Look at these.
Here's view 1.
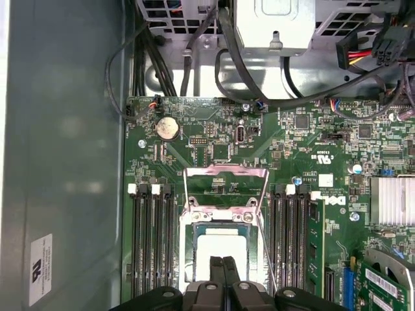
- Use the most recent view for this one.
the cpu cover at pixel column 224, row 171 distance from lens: 22.8 cm
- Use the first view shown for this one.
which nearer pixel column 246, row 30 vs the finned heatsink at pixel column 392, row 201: Pixel column 246, row 30
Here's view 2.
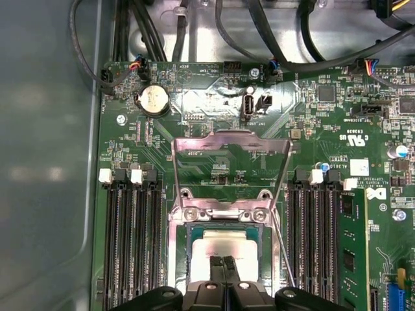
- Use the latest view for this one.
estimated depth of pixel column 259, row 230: 17.2 cm
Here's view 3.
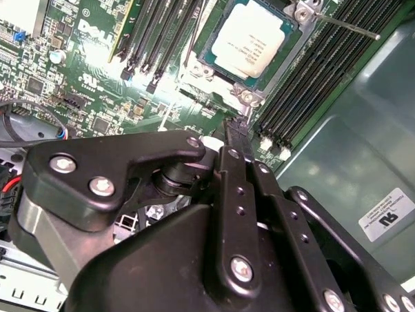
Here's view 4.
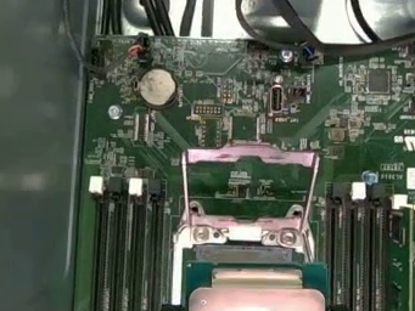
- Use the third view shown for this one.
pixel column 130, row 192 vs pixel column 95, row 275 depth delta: 4.3 cm
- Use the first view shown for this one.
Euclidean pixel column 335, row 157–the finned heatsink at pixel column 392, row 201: 5.9 cm
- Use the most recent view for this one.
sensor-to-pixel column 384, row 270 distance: 25.5 cm
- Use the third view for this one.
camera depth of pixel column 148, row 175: 10.3 cm
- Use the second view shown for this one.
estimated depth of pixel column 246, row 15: 20.3 cm
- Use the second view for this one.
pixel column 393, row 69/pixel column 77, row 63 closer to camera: Pixel column 77, row 63
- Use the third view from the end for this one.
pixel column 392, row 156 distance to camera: 17.7 cm
